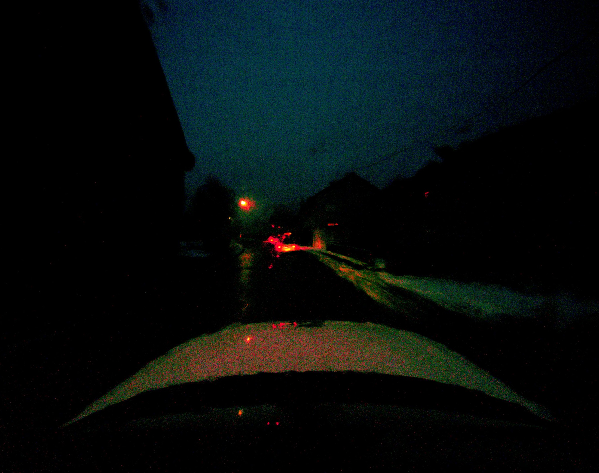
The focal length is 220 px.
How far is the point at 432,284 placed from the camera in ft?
22.4

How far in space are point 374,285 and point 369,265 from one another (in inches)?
169

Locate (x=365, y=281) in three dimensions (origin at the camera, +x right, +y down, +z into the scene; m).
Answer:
(1.93, 1.42, 7.02)

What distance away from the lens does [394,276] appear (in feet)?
25.0

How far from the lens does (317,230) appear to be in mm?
26247

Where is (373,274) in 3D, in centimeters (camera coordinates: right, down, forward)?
(262, 144, 840)

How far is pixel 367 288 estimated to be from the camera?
6.31 metres

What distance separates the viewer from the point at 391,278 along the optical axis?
24.1 feet

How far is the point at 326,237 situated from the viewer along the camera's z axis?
23295 millimetres

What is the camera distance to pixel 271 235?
32.2 metres

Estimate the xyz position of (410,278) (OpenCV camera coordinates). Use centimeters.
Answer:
(367, 147, 774)

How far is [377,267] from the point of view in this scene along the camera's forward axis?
10.4 metres

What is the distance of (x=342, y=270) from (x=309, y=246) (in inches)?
761

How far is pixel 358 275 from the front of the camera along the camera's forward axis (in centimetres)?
821
